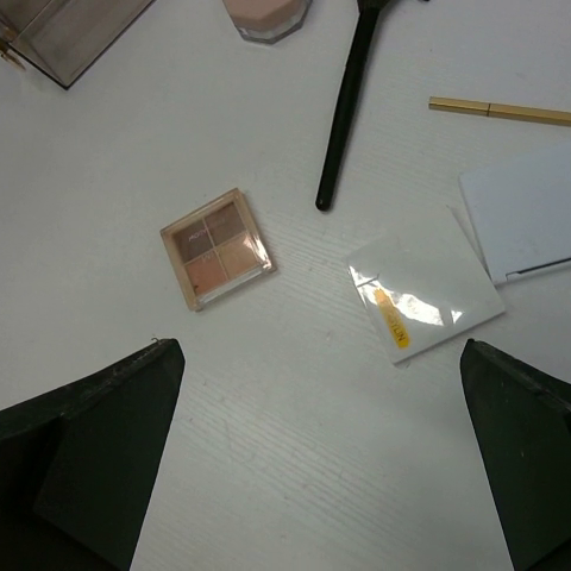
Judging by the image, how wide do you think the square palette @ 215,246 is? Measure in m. About 0.067 m.
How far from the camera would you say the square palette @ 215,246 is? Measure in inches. I'd say 13.2 in.
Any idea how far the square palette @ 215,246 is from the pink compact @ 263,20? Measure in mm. About 170 mm, straight-line.
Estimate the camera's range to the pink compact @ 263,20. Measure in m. 0.342 m.
